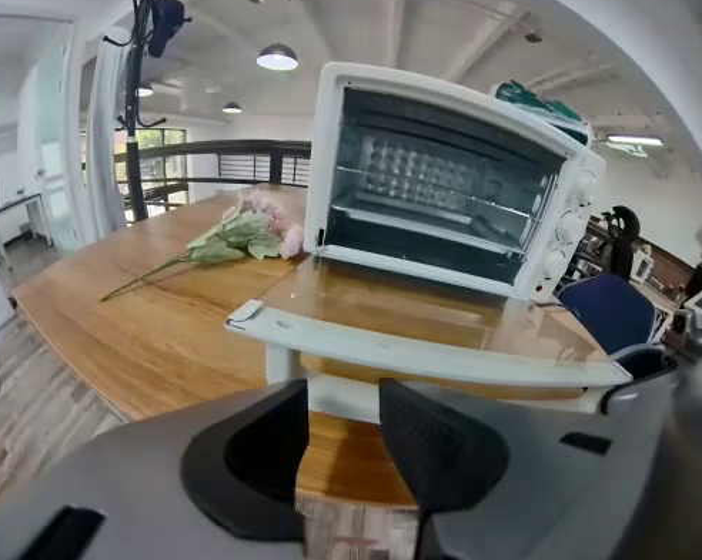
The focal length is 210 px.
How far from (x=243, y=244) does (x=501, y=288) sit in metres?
0.410

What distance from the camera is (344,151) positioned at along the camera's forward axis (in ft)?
0.892

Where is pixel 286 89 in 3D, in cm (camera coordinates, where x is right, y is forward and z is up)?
(-175.1, 454.0, 526.7)

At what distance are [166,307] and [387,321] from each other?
244 millimetres

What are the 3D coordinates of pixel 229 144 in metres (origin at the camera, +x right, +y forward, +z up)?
(-0.680, 0.976, 0.761)

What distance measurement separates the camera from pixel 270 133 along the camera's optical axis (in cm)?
560.5

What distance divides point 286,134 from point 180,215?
273.57 inches

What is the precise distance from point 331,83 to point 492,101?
188mm

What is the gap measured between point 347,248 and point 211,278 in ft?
0.632

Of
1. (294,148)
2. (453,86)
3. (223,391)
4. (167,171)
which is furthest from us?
(167,171)

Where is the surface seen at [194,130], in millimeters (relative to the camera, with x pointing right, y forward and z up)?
(-4976, 5026, 4795)

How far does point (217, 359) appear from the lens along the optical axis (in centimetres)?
15.6

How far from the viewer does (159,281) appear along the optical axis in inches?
8.69

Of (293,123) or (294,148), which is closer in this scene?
(294,148)

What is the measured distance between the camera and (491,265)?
32.4cm

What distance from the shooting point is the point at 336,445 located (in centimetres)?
12.1

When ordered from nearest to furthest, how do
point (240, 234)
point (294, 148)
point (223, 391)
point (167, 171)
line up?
point (223, 391) < point (240, 234) < point (294, 148) < point (167, 171)

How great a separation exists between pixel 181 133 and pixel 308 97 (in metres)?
4.001

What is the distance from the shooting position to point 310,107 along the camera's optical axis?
4982 mm

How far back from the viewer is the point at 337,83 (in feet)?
0.630

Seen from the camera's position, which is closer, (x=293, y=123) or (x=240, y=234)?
(x=240, y=234)

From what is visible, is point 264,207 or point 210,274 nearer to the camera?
point 210,274

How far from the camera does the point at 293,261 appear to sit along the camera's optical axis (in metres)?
0.328
